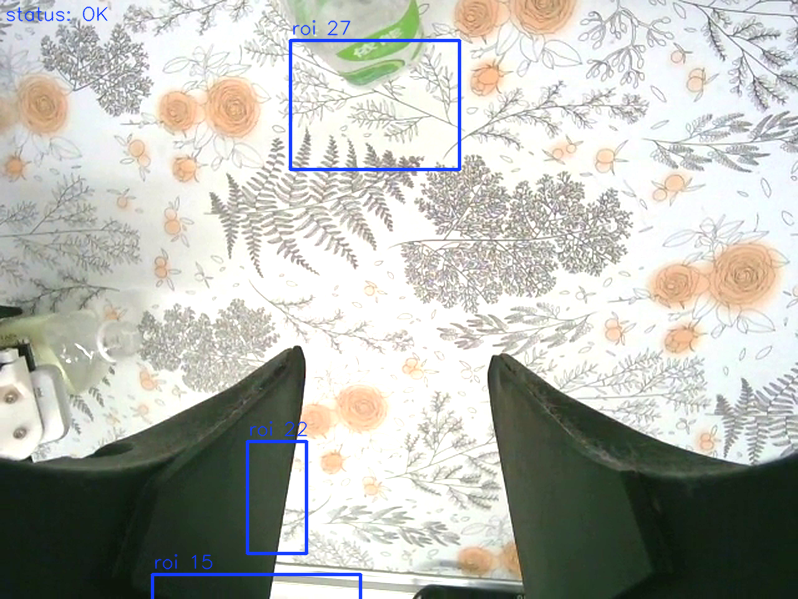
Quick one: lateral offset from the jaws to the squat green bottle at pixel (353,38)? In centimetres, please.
left by 2.1 centimeters

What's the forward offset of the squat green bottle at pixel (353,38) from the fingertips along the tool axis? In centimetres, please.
roughly 15.7 centimeters

